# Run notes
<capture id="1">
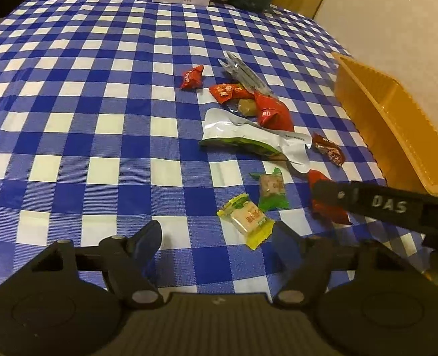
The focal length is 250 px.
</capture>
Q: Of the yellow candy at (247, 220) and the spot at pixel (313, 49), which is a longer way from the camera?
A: The farther one is the spot at pixel (313, 49).
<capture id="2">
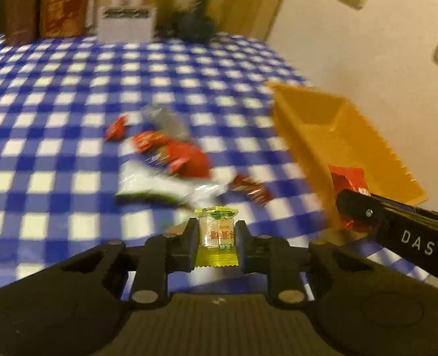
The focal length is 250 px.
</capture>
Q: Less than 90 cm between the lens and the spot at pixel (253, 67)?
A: yes
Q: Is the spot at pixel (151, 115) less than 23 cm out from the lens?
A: no
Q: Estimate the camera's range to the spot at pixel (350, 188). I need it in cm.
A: It's about 17.1 cm away.
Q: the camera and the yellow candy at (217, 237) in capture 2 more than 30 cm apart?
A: no
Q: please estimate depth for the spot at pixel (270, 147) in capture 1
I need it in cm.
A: About 23.4 cm from the camera.
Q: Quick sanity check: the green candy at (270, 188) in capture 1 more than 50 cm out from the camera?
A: no
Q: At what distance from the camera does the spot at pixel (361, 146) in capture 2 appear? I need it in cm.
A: The camera is 42.1 cm from the spot at pixel (361, 146) in capture 2.
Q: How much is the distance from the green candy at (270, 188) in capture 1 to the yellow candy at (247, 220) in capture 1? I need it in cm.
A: Somewhere around 3.8 cm.
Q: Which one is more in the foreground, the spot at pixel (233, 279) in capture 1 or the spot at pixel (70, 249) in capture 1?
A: The spot at pixel (70, 249) in capture 1 is the nearer one.
